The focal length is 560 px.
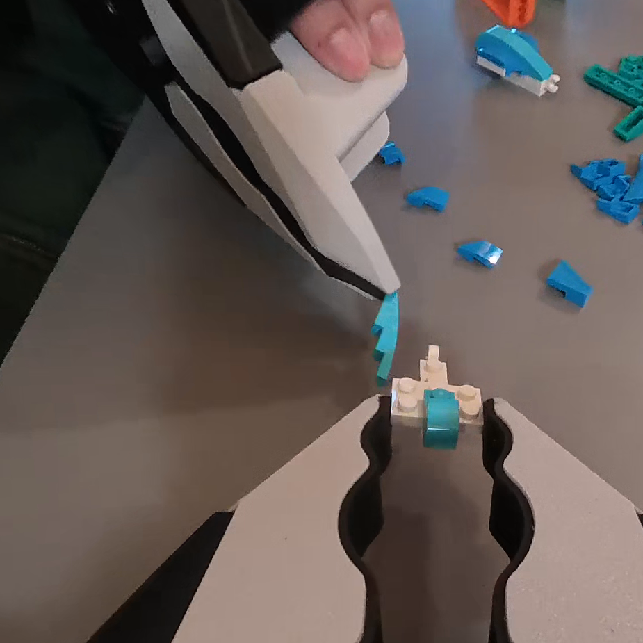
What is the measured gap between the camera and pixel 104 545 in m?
0.172

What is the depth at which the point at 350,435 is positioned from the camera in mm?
115

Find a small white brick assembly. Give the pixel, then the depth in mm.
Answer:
(407, 390), 143 mm

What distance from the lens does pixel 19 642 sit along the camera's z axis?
15.8cm

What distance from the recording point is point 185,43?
179mm

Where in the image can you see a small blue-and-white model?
(512, 58)

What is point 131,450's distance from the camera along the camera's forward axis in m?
0.192

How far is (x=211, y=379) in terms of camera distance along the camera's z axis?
205 mm
